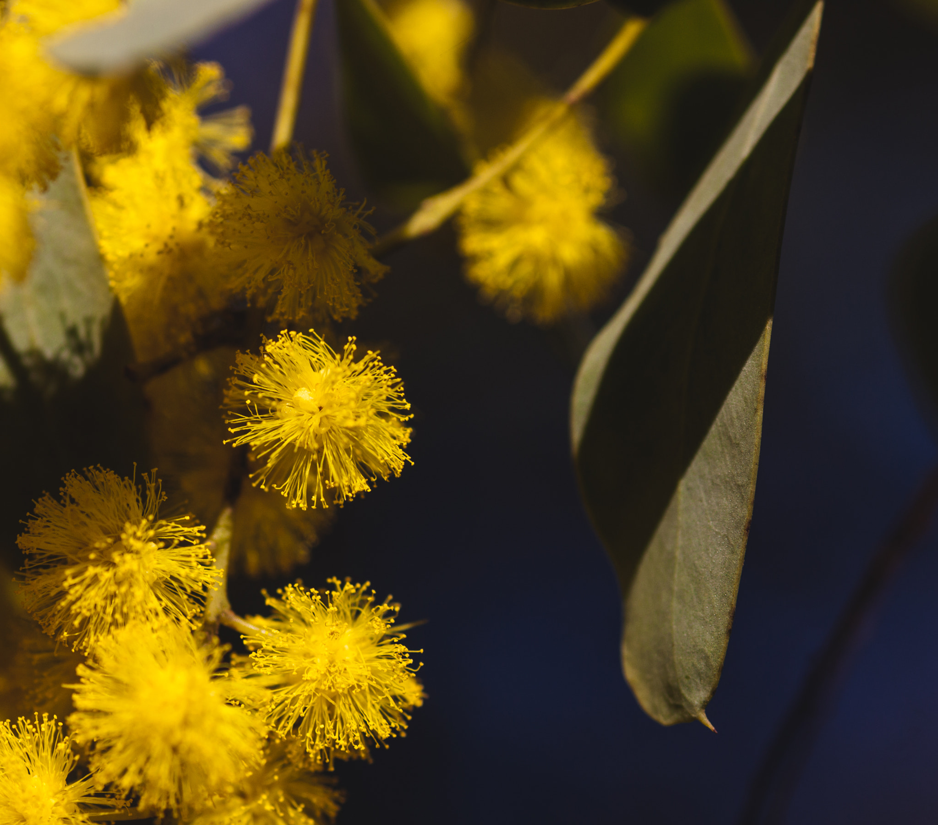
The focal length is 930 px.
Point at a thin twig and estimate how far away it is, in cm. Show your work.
Pixel: (514, 152)
Opposite edges: (377, 257), (646, 23)
Apparent size = sqrt((646 - 377)^2 + (257 - 23)^2) = 357 px
True size ≈ 2.1 cm
Depth = focal length * true size / apparent size = 930 * 2.1 / 357 = 5.5 cm
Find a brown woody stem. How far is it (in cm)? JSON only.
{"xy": [221, 563], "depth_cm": 4.7}
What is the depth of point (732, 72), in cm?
7.1
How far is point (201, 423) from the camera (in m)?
0.053
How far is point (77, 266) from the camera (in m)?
0.048
